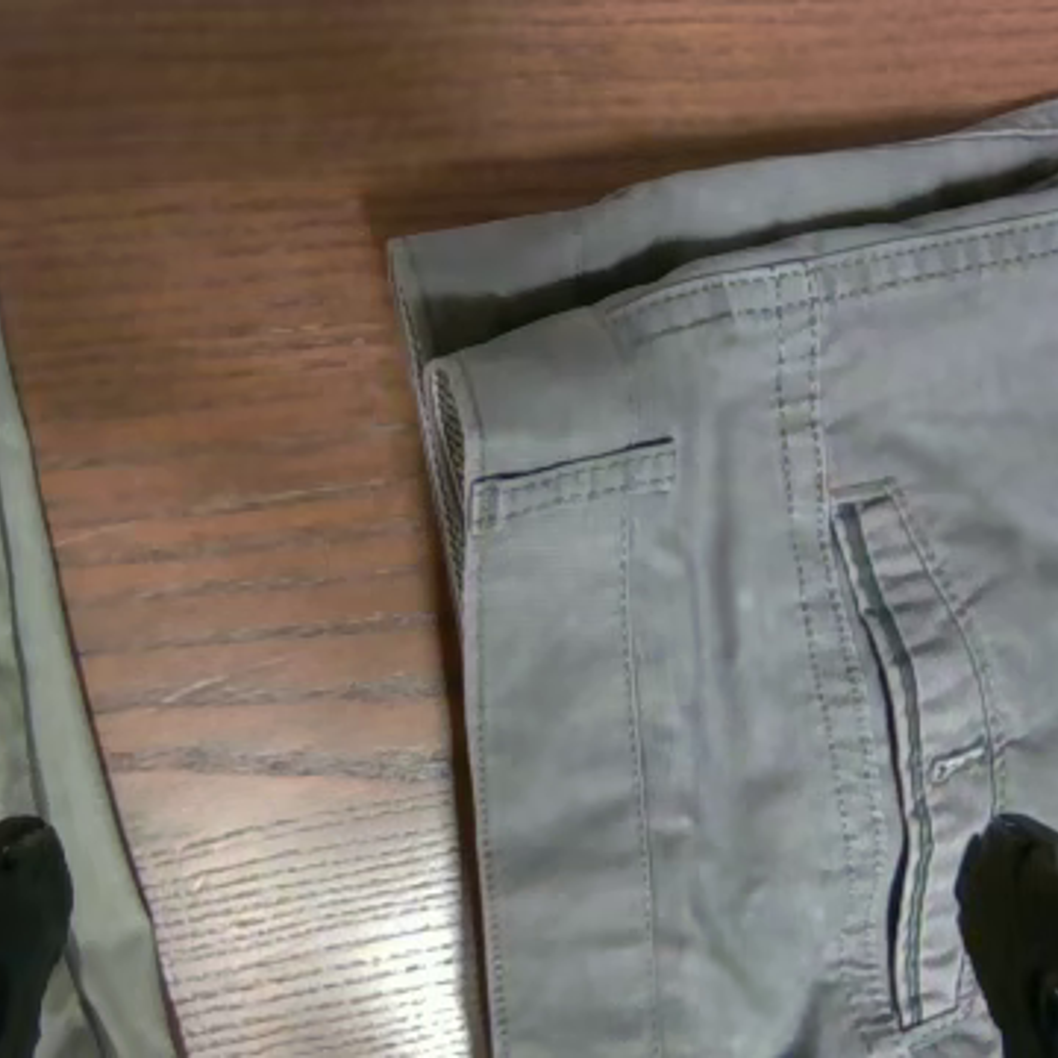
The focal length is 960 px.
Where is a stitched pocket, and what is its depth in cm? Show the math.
Position in the image: (918, 650)
Endpoints: (892, 487), (959, 1003)
Size in the image = √((959 − 892)² + (1003 − 487)²) = 520 px
Actual size ≈ 12.8 cm
Distance = focal length × actual size / size in the image = 960 × 12.8 / 520 = 23.6 cm
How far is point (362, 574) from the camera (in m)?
0.218
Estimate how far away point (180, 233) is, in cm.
20.4
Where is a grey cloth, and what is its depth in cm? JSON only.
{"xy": [938, 427], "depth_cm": 22.5}
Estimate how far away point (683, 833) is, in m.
0.218
